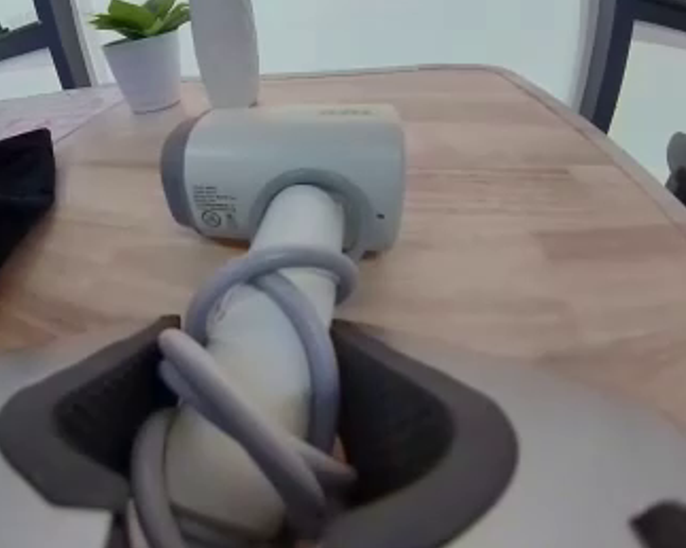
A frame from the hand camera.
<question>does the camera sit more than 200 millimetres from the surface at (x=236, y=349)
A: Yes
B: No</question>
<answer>B</answer>
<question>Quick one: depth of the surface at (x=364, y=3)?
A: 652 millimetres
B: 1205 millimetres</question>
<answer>A</answer>
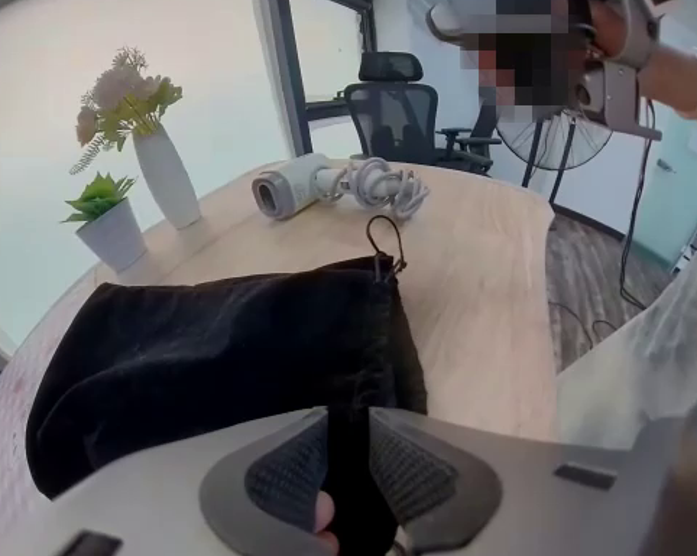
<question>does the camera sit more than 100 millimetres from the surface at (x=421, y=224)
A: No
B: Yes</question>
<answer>B</answer>
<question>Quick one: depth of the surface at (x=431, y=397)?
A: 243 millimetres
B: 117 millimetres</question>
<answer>B</answer>
